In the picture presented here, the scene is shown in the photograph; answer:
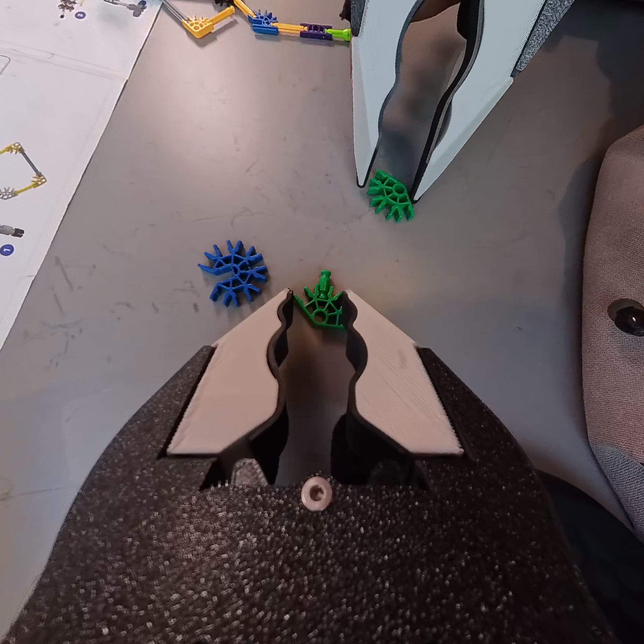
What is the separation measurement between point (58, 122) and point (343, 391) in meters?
0.235

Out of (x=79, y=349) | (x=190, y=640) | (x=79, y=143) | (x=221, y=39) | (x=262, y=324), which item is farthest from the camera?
(x=221, y=39)

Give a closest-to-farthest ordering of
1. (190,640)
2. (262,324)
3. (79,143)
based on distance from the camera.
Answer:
(190,640), (262,324), (79,143)

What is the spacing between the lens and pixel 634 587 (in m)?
0.119

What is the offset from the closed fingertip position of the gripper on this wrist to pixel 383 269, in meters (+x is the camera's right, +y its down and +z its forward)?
(0.037, -0.017, 0.011)

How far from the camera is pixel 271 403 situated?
7.5 cm

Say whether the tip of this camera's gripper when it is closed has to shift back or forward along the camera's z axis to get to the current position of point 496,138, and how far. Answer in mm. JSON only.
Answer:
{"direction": "forward", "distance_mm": 36}

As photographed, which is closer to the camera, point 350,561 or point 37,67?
point 350,561

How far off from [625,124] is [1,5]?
1.442 feet

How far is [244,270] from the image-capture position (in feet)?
0.493

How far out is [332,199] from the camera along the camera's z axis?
0.170 m

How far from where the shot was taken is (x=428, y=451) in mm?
64

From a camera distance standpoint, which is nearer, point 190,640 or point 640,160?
point 190,640

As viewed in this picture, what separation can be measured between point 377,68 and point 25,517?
266mm

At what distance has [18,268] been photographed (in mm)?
146

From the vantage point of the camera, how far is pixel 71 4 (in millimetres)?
182

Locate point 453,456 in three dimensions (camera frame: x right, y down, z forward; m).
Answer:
(0.031, 0.031, 0.063)

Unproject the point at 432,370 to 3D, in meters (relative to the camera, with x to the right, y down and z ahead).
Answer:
(0.035, 0.015, 0.087)

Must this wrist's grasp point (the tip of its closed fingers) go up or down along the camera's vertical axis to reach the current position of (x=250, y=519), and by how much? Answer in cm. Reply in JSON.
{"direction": "down", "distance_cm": 5.0}

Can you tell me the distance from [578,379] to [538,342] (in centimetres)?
3.0

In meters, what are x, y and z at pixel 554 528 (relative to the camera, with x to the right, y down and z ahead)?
(0.044, 0.039, 0.051)

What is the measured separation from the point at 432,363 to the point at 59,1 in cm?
32.6

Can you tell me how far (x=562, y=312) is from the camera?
0.167m

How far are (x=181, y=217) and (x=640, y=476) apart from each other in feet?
0.913

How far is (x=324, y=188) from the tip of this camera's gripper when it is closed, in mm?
73

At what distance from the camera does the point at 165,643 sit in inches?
1.43

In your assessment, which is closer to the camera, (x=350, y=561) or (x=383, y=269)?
(x=350, y=561)
